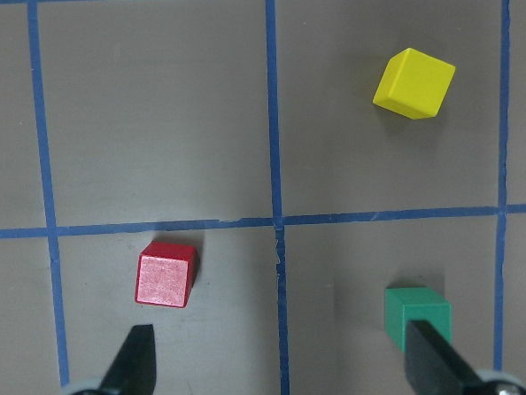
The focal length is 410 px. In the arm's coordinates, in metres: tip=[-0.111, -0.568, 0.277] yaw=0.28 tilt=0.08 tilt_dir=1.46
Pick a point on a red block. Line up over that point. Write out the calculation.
Red block: pixel (166, 266)
Where the gripper would land: (251, 228)
Gap right in the image ≈ -0.082 m
Gap up in the image ≈ -0.026 m
Image right, in the arm's axes = (cos(yaw), sin(yaw)) = (cos(0.28), sin(0.28)) = (0.961, 0.276)
Image up, in the arm's axes = (-sin(yaw), cos(yaw)) = (-0.276, 0.961)
Move = gap right × image right + gap up × image up = -0.082 × (0.961, 0.276) + (-0.026) × (-0.276, 0.961) = (-0.072, -0.048) m
New position = tip + move = (-0.111, -0.568) + (-0.072, -0.048) = (-0.183, -0.616) m
Distance to move = √((-0.072)² + (-0.048)²) = 0.087 m
Lined up before moving (within 0.02 m)? 0.087 ≥ 0.02, so no
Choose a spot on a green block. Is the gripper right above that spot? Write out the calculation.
Green block: pixel (408, 304)
Where the gripper would land: (251, 228)
Gap right in the image ≈ 0.150 m
Gap up in the image ≈ -0.071 m
Image right, in the arm's axes = (cos(yaw), sin(yaw)) = (cos(0.28), sin(0.28)) = (0.961, 0.276)
Image up, in the arm's axes = (-sin(yaw), cos(yaw)) = (-0.276, 0.961)
Move = gap right × image right + gap up × image up = 0.150 × (0.961, 0.276) + (-0.071) × (-0.276, 0.961) = (0.164, -0.027) m
New position = tip + move = (-0.111, -0.568) + (0.164, -0.027) = (0.053, -0.595) m
Distance to move = √(0.164² + (-0.027)²) = 0.166 m
Lined up (within 0.02 m)? 0.166 ≥ 0.02, so no
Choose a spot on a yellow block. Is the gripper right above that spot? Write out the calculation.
Yellow block: pixel (416, 80)
Where the gripper would land: (251, 228)
Gap right in the image ≈ 0.152 m
Gap up in the image ≈ 0.141 m
Image right, in the arm's axes = (cos(yaw), sin(yaw)) = (cos(0.28), sin(0.28)) = (0.961, 0.276)
Image up, in the arm's axes = (-sin(yaw), cos(yaw)) = (-0.276, 0.961)
Move = gap right × image right + gap up × image up = 0.152 × (0.961, 0.276) + 0.141 × (-0.276, 0.961) = (0.107, 0.177) m
New position = tip + move = (-0.111, -0.568) + (0.107, 0.177) = (-0.004, -0.391) m
Distance to move = √(0.107² + 0.177²) = 0.207 m
Lined up (within 0.02 m)? 0.207 ≥ 0.02, so no
